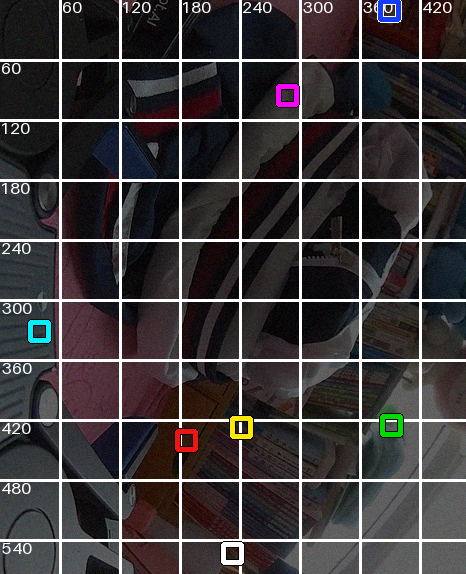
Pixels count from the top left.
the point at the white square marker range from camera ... 52 centimeters.
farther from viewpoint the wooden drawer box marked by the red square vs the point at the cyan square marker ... The wooden drawer box marked by the red square.
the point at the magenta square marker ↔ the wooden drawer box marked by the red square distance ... 47 centimeters.
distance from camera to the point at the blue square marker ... 43 centimeters.
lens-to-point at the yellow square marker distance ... 52 centimeters.
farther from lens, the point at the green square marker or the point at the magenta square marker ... The point at the green square marker.
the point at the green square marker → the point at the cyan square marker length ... 63 centimeters.
